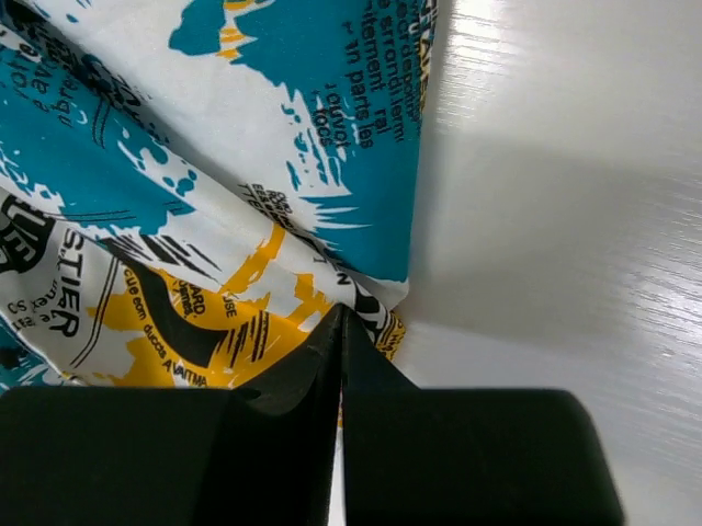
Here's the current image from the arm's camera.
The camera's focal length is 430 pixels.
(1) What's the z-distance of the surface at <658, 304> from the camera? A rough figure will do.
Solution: about 116 millimeters
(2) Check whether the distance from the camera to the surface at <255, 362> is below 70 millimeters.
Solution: nope
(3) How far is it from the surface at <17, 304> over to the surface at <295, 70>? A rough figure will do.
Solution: about 127 millimeters
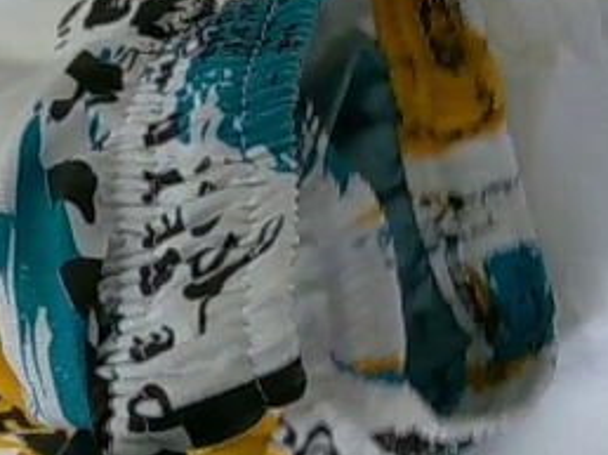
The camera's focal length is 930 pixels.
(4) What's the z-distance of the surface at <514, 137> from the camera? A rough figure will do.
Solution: about 240 millimeters
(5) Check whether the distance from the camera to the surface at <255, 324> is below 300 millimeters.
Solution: yep
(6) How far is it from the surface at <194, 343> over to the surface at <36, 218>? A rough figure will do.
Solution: about 32 millimeters
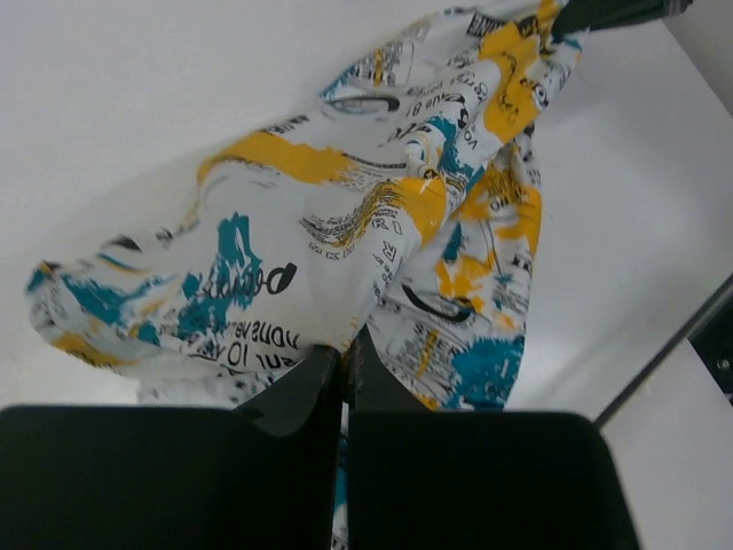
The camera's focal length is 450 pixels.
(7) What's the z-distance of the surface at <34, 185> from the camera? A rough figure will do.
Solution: about 355 millimeters
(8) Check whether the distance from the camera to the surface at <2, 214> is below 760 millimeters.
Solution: yep
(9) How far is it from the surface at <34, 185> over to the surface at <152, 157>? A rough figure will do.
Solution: about 91 millimeters
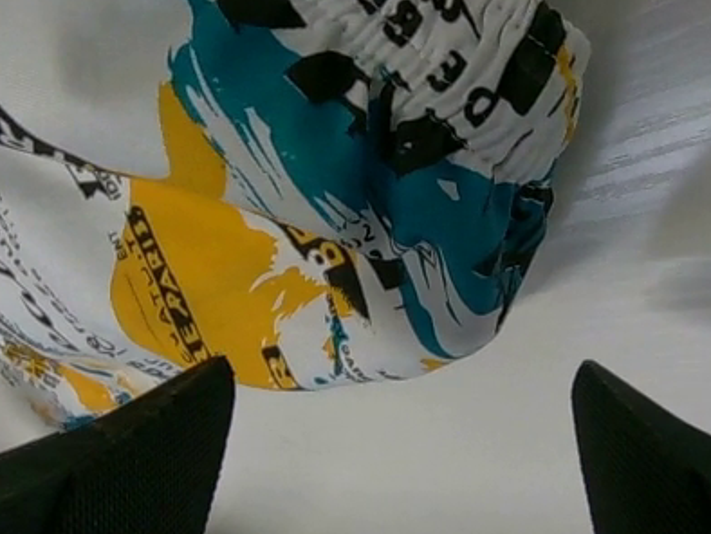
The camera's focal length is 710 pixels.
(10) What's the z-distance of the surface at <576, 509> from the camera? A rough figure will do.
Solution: about 230 millimeters
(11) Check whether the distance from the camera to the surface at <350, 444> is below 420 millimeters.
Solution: yep
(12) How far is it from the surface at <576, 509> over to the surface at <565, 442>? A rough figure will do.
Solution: about 37 millimeters
